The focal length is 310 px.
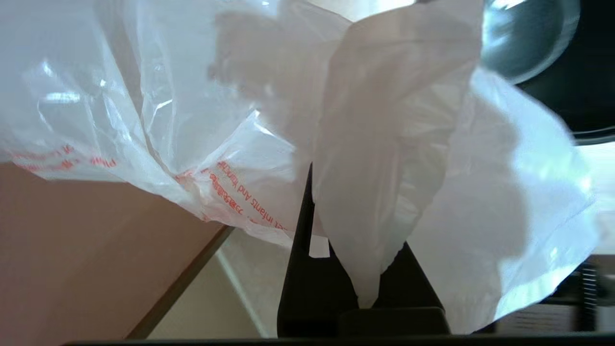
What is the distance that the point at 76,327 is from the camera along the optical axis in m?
0.319

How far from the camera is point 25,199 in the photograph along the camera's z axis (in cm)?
28.9

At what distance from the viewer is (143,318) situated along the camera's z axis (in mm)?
396
